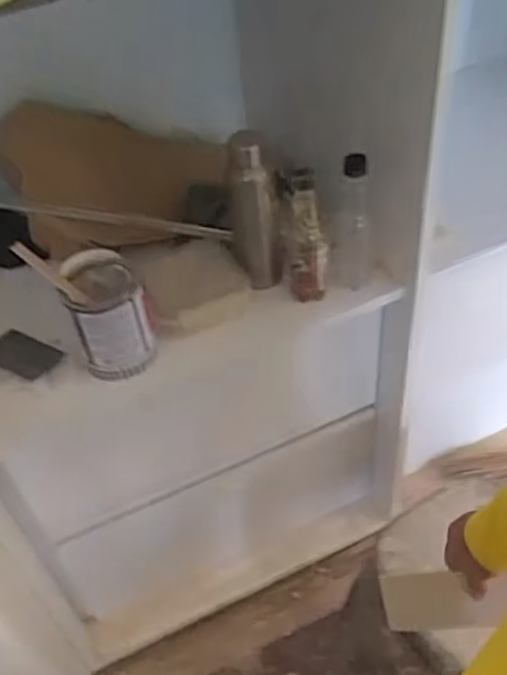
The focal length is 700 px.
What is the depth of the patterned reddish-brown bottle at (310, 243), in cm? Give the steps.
Endpoints: (308, 169), (308, 302)
Physical size ≈ 18.6 cm
Size in the image = 302 - 169 = 133 px
Distance = focal length · physical size / size in the image = 700 · 18.6 / 133 = 97.9 cm
